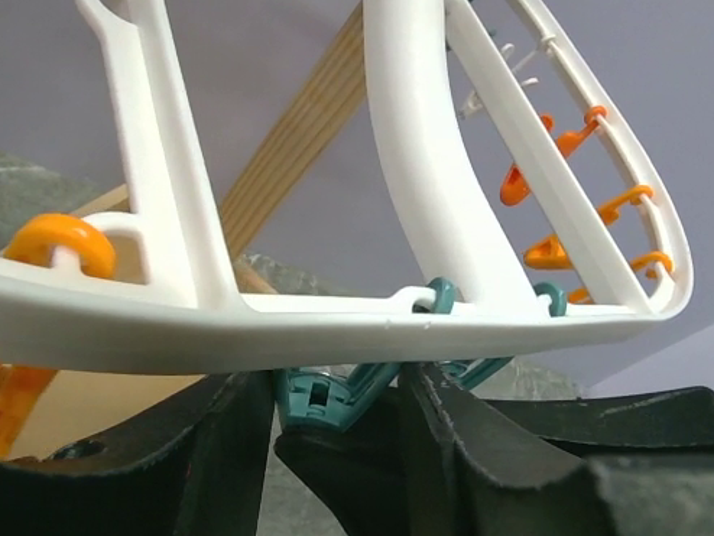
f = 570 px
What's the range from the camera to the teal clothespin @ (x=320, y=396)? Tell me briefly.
The camera is 15 cm from the teal clothespin @ (x=320, y=396).
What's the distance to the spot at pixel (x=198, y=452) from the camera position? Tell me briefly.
Close to 8 cm.
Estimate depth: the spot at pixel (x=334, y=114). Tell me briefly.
48 cm from the camera.
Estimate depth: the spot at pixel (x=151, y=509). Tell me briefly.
Roughly 6 cm from the viewpoint.
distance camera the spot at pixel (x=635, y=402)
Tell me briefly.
About 16 cm from the camera.
